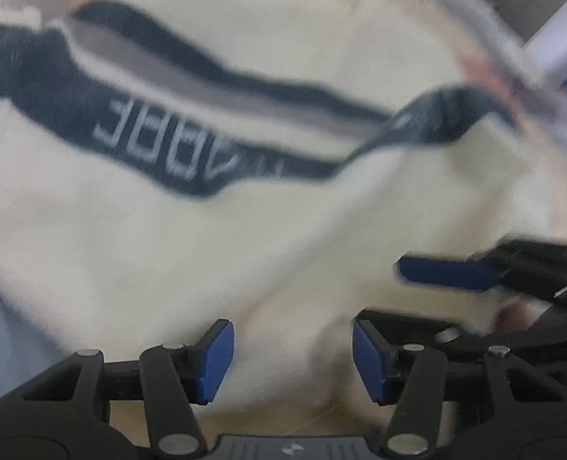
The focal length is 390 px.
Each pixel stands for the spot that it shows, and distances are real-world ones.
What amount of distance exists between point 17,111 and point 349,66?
31.6 cm

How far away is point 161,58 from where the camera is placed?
0.886ft

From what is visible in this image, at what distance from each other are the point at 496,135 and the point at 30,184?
346 millimetres

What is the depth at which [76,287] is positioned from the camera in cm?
17.2

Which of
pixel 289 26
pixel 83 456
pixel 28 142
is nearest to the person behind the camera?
pixel 83 456

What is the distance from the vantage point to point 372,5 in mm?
416

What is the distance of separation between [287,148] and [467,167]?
154 mm

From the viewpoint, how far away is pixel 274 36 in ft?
1.143

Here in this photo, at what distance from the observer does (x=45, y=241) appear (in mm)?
172

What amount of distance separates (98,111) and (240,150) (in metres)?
0.094

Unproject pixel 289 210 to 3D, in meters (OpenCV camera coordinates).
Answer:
(0.004, -0.011, 0.217)

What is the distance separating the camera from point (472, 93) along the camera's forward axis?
0.306 m

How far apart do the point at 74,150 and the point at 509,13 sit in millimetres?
1911

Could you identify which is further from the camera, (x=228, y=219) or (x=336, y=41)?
(x=336, y=41)

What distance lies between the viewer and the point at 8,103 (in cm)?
17.2

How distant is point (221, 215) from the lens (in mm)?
212

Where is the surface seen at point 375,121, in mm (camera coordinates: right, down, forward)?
(89, -106, 365)

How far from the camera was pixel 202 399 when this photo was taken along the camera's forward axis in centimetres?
10.0

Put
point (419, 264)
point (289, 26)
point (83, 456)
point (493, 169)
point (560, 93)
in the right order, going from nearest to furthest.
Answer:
point (83, 456) < point (419, 264) < point (493, 169) < point (289, 26) < point (560, 93)

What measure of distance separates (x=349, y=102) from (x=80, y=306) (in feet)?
0.973

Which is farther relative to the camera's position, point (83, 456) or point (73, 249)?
point (73, 249)

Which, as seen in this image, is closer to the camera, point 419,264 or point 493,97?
point 419,264

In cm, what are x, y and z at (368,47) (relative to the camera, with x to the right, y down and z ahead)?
(9.4, -20.6, 40.1)
